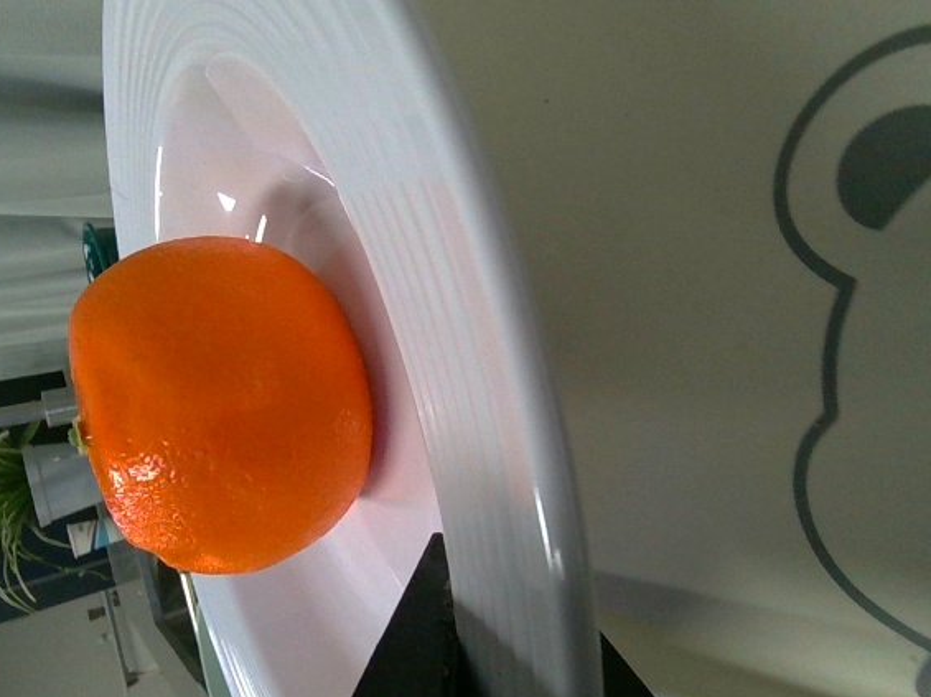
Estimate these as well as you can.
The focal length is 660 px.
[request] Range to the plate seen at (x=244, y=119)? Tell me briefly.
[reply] Around 5.5 inches.
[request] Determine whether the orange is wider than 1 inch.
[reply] Yes
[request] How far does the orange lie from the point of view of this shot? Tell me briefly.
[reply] The orange sits about 4.7 inches away.
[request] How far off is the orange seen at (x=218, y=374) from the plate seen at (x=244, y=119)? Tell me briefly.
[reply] approx 2.3 inches
